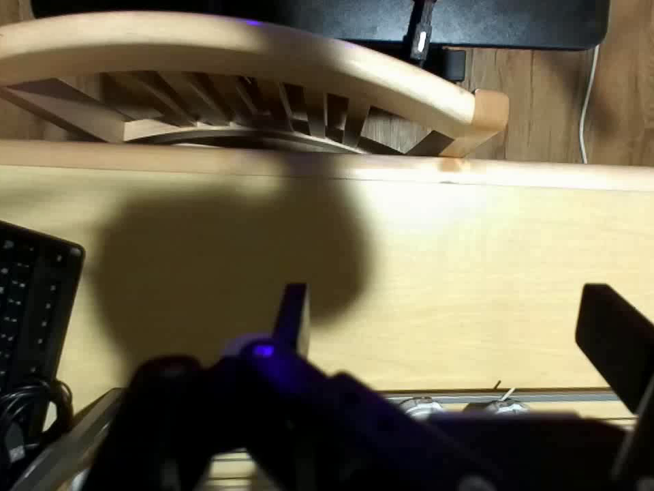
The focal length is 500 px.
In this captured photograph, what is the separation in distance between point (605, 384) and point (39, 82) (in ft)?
2.118

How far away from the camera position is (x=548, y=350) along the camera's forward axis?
1.761 feet

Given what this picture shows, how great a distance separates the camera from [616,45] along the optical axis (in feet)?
3.902

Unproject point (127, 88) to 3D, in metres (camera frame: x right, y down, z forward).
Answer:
(-0.201, -0.158, 0.514)

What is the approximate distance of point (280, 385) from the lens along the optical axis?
0.334 feet

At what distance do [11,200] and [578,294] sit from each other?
587 mm

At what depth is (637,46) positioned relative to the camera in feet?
3.905

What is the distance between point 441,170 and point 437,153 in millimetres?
22

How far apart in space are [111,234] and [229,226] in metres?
0.118

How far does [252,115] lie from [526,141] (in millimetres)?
924

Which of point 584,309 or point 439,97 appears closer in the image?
point 584,309

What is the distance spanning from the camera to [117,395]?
21.12 inches

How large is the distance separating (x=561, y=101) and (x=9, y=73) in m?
1.182

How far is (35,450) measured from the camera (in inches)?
20.35

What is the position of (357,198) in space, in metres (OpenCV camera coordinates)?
(0.031, -0.048, 0.510)

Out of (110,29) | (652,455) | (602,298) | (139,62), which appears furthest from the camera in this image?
(139,62)

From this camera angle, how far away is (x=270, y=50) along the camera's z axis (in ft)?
1.179

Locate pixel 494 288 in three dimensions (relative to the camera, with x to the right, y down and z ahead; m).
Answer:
(0.179, 0.045, 0.525)

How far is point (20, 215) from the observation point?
510 mm

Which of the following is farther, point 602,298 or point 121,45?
point 121,45

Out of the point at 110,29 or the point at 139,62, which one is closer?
the point at 110,29

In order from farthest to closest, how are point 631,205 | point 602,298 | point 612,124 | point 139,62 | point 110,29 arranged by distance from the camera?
point 612,124 > point 631,205 > point 139,62 > point 110,29 > point 602,298

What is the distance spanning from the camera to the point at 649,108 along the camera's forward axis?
1210mm
